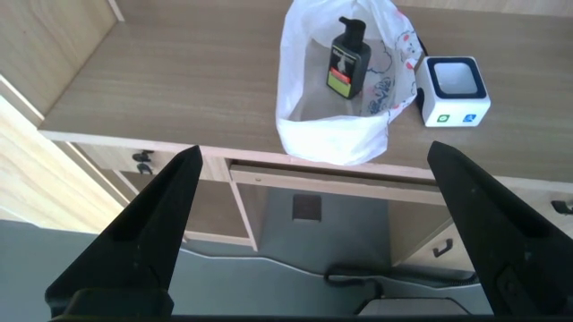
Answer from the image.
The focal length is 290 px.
Report the depth value at the spot at pixel (294, 108). No need to be exact. Write numbers in words.
Forty-one centimetres

Please tell me the depth of the spot at pixel (438, 33) as seen from the camera. No need to be exact. Write numbers in words.
Sixty-six centimetres

How far away does the spot at pixel (204, 297) sit from the point where this was shot? No need to be exact. Write numbers in words.
One hundred two centimetres

